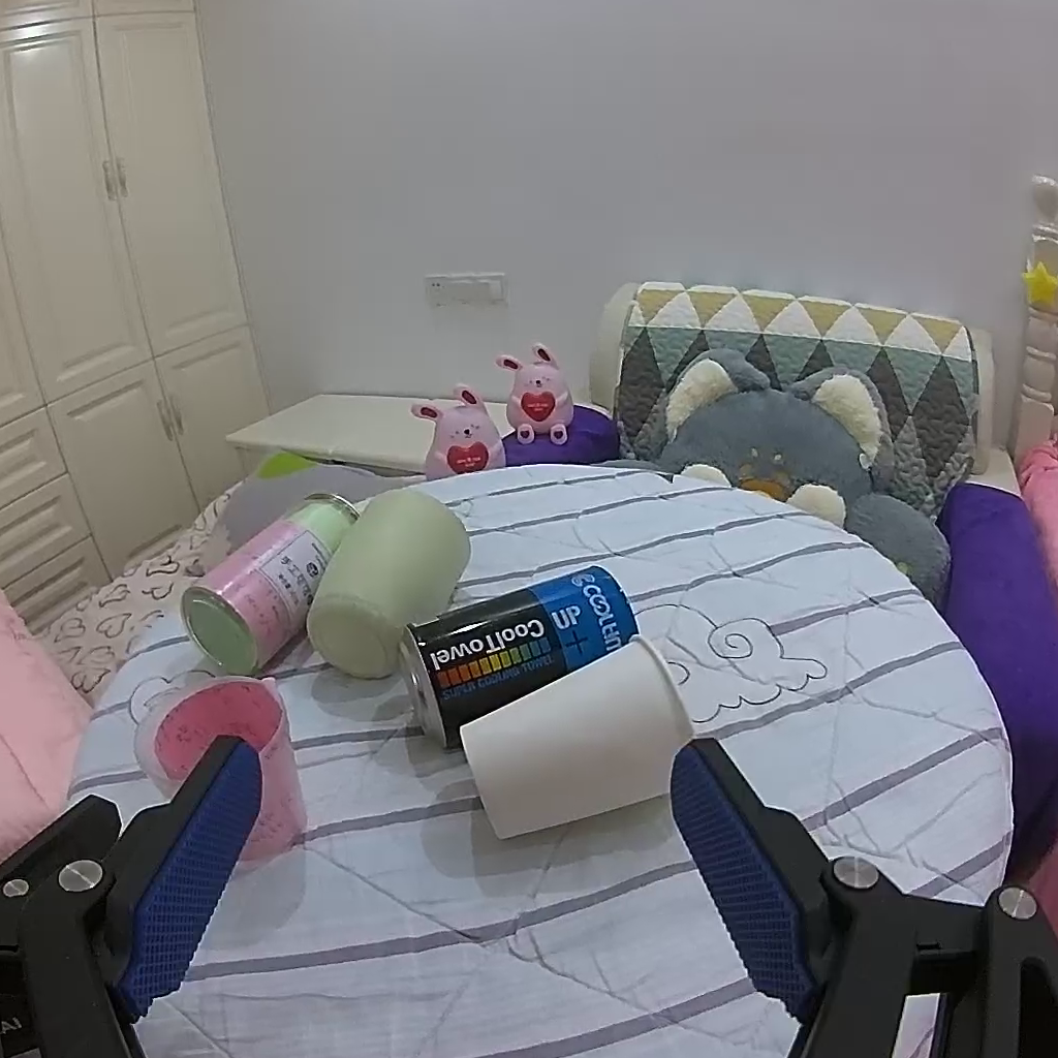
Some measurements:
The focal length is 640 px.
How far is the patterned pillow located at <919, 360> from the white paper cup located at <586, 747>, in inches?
39.3

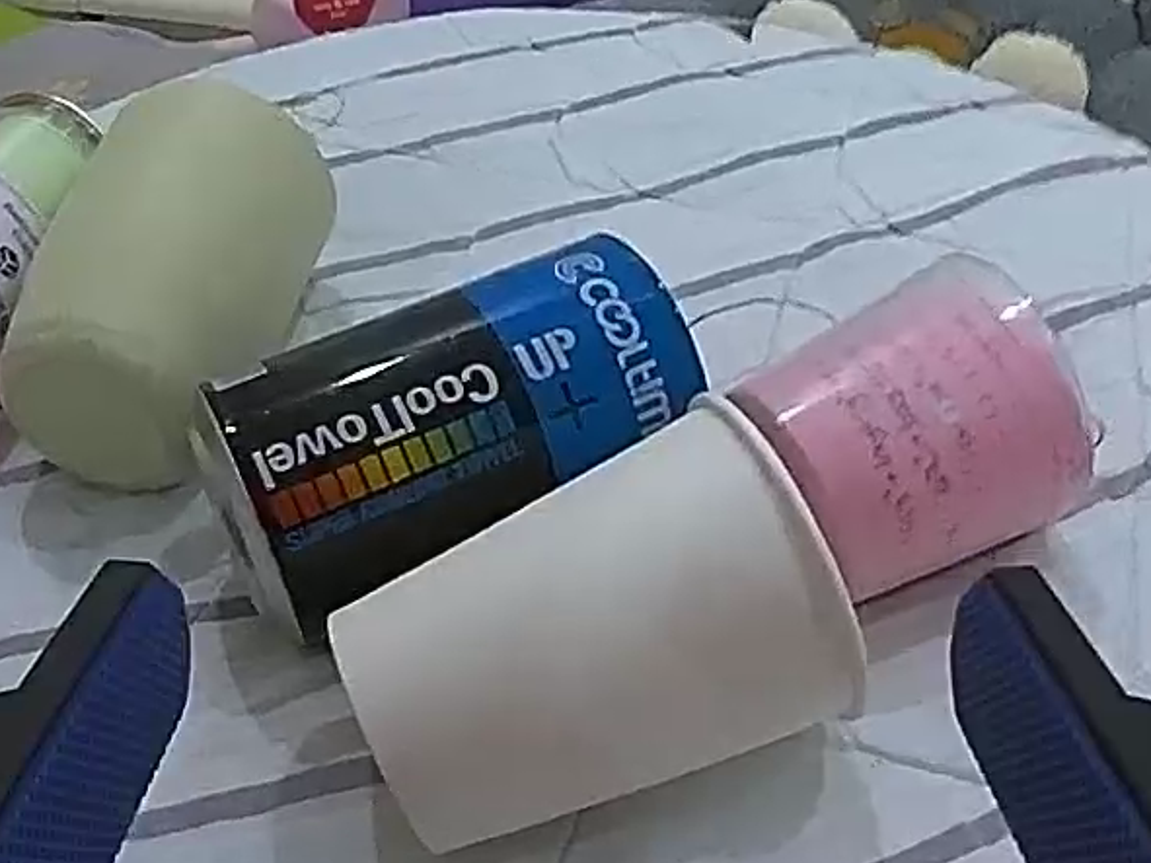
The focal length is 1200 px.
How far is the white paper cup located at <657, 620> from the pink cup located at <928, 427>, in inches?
3.1

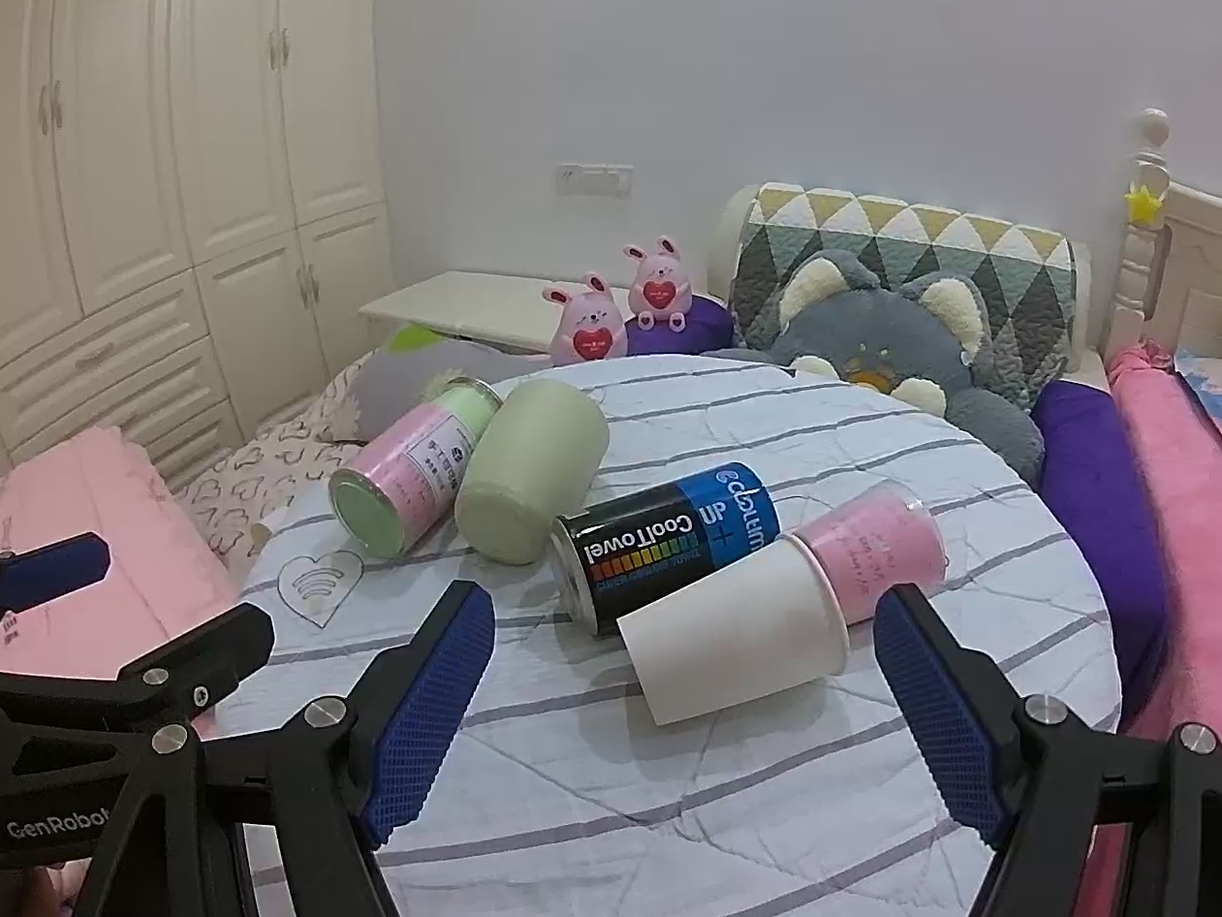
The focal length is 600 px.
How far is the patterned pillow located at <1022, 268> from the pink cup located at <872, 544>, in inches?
35.9

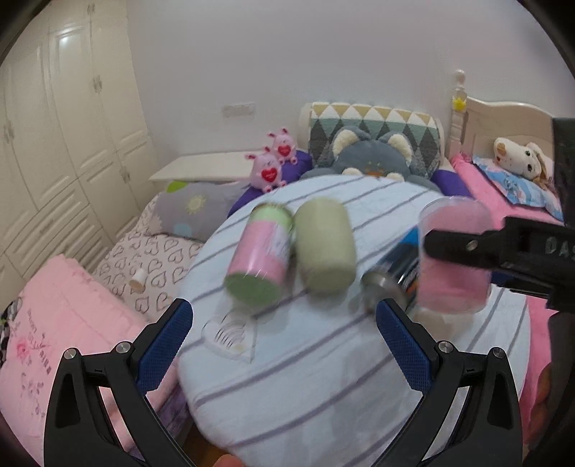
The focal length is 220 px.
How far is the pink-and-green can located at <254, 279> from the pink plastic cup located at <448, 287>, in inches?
6.8

